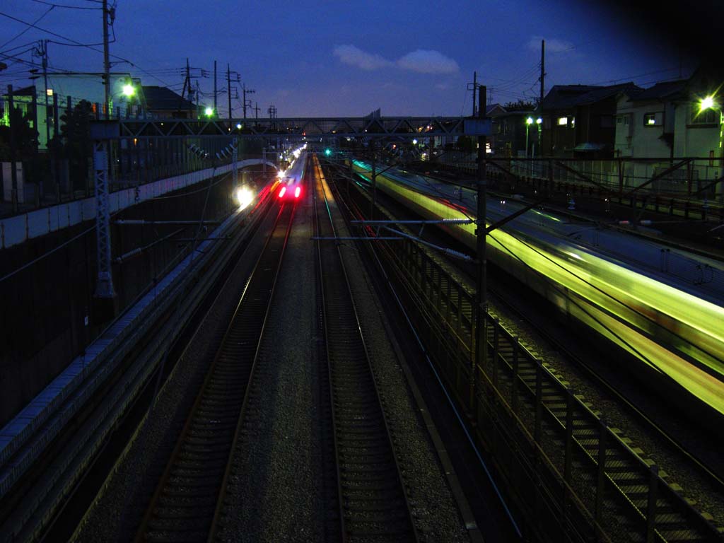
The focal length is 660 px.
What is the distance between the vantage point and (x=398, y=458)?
8.66m

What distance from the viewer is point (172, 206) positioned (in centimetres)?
2238

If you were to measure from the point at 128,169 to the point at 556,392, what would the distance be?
1240 centimetres

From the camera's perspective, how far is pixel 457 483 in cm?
799

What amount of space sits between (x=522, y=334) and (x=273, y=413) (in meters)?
5.96

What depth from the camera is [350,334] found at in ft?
48.2

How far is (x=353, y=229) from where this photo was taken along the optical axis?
32.3m

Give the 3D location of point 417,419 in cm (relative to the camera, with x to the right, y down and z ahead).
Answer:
(84, 225, 1004)

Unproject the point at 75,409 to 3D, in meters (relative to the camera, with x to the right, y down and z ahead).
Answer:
(-4.14, 1.99, 9.53)

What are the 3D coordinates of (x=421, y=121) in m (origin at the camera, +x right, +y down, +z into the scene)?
(1.71, -4.31, 18.92)

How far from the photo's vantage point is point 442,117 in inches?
684

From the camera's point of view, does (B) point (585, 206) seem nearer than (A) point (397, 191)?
Yes

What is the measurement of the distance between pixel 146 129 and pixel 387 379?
10809mm

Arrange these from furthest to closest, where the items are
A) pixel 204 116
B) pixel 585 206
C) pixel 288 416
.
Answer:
pixel 204 116
pixel 585 206
pixel 288 416

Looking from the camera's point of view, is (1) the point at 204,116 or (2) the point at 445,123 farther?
(1) the point at 204,116

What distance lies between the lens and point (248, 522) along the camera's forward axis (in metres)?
7.20

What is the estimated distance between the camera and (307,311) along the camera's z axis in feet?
55.7

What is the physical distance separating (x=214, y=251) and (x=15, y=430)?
655 inches

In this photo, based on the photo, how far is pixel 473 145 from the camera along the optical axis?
47.1 metres

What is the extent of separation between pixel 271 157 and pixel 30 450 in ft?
216

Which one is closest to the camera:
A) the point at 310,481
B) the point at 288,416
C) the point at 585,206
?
the point at 310,481

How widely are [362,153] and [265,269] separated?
1286 inches
